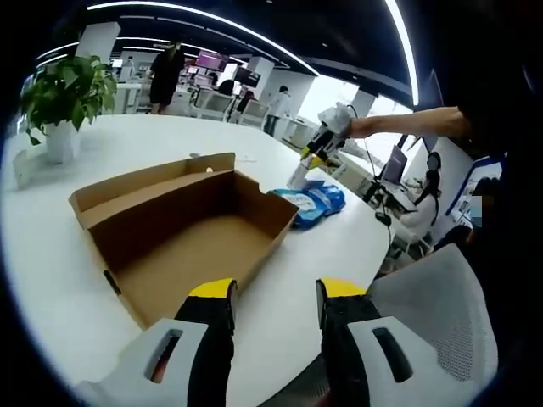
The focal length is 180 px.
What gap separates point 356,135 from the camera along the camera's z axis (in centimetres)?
43.2

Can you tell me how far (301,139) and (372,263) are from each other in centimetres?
457.5

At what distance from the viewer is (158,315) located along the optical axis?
0.484 feet

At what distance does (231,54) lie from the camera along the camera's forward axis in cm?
515.5

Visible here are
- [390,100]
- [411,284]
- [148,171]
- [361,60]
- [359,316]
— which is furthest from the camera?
[390,100]

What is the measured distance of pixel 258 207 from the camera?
34.5 centimetres

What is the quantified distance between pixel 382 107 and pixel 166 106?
16.471ft

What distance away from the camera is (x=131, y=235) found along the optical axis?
17.4 cm

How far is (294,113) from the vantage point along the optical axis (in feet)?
18.14

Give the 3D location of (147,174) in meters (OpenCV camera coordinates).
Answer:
(-0.277, -0.058, 0.301)

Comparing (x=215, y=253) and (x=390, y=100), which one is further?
(x=390, y=100)

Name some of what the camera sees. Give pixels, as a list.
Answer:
- white table (127, 140)

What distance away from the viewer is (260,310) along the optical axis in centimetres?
22.0

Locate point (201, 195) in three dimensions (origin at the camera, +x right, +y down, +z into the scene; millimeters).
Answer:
(-132, -10, 287)

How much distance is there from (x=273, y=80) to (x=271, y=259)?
7324 mm

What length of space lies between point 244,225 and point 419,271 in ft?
1.26

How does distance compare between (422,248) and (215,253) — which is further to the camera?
(422,248)

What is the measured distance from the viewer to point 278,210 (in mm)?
329
